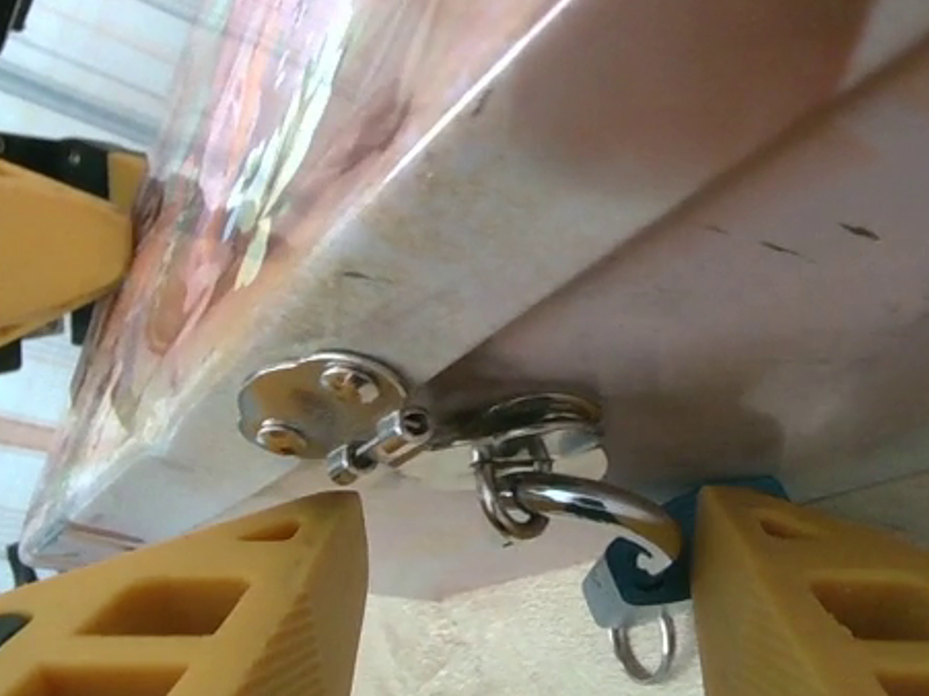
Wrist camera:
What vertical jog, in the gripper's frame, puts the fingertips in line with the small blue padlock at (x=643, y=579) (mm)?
11 down
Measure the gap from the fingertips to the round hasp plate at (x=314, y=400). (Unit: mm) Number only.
34
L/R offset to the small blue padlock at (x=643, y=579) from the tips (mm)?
14 right
